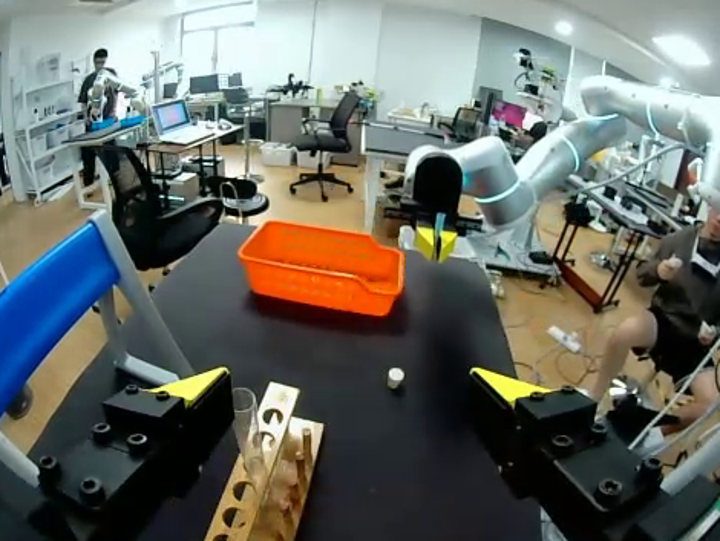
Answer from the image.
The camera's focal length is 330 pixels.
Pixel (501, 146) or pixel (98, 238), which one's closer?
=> Pixel (98, 238)
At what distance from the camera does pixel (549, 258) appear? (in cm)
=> 223 centimetres
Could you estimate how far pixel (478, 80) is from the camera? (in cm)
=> 426 centimetres
